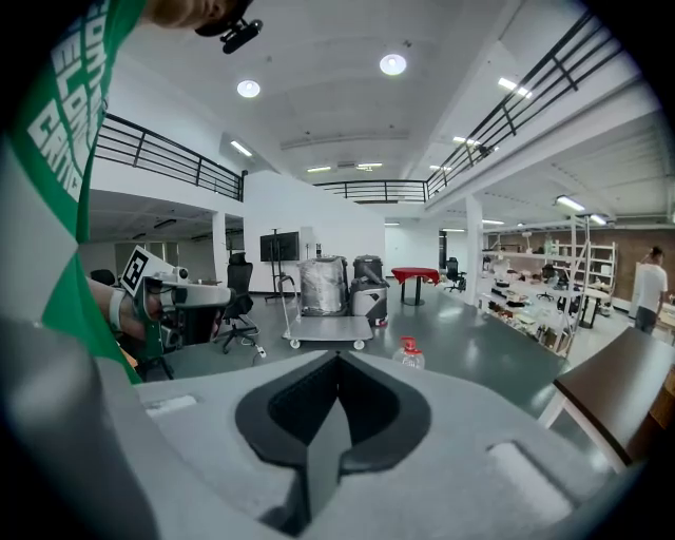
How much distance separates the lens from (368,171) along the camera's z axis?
7.74 meters

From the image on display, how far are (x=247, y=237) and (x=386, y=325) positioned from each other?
433.1cm

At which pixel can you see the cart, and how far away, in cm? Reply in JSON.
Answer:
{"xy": [328, 330], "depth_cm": 195.4}

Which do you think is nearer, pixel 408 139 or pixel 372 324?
pixel 372 324

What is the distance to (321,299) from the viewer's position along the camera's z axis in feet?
8.07

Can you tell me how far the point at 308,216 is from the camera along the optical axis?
396.4 cm

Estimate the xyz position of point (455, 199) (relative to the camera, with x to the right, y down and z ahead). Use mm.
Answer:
(2787, -1691, 3188)

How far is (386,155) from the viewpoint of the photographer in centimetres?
667.3

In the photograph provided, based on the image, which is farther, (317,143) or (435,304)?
(317,143)

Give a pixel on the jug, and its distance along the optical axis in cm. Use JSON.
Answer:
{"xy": [409, 355], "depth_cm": 100.1}

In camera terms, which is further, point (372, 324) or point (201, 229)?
point (201, 229)

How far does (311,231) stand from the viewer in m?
3.64

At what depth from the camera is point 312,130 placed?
17.126ft

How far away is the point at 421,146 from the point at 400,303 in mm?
5652

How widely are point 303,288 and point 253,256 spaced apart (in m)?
2.71

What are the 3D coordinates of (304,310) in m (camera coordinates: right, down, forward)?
(-0.570, 0.664, 2.547)

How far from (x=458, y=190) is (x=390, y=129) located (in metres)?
4.36

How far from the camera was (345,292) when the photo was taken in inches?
117.11

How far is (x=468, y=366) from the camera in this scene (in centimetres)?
124.1
